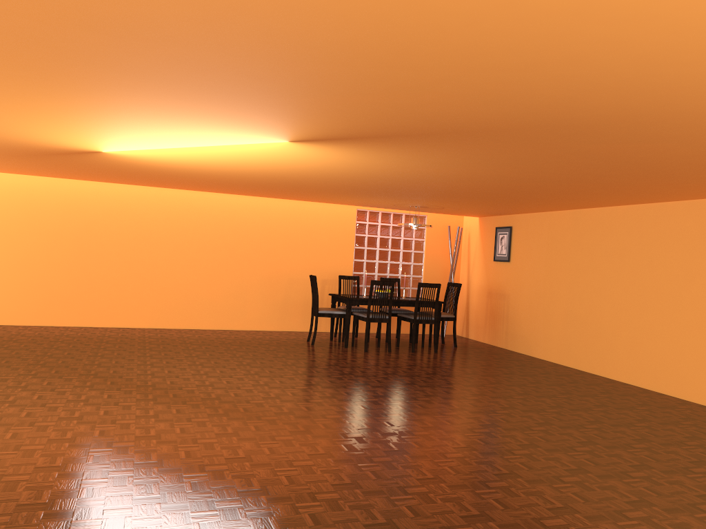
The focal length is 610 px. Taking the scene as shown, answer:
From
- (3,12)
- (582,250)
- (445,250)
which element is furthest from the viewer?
(445,250)

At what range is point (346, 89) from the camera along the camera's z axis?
2.51m

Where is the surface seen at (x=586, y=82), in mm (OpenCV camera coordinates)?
(843, -658, 2208)

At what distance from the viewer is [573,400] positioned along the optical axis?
16.1 ft

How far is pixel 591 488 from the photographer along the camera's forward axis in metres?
2.93

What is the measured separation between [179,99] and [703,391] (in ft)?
15.3

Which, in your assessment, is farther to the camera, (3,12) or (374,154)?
(374,154)

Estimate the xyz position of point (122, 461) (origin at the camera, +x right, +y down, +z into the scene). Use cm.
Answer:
(-109, 93, 289)

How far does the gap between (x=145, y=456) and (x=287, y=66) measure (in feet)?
6.46

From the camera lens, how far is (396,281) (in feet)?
26.7

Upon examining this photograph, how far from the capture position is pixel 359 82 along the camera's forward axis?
7.83 feet

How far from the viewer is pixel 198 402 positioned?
4.08 meters

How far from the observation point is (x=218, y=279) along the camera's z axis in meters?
7.85

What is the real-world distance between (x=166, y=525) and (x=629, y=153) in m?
2.99

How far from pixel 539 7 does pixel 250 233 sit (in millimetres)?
6619

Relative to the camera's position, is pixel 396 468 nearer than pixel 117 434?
Yes

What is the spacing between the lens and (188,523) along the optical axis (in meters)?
2.27

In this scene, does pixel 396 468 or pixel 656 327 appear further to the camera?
pixel 656 327

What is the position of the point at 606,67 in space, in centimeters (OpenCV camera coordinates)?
(85, -66, 204)

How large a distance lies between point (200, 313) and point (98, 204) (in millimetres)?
1797

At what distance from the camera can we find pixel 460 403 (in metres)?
4.55

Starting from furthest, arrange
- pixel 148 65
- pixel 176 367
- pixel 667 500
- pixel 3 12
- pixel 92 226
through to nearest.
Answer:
1. pixel 92 226
2. pixel 176 367
3. pixel 667 500
4. pixel 148 65
5. pixel 3 12

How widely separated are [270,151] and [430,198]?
9.03ft
